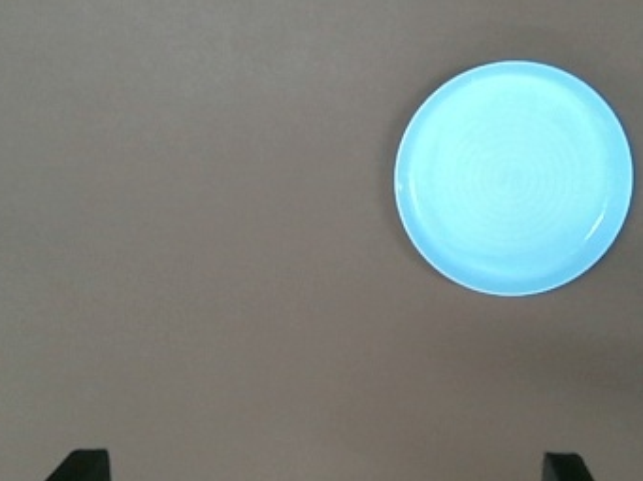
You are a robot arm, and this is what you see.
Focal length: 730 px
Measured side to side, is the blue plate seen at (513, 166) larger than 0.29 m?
no
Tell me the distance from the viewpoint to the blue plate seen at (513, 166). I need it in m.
0.588
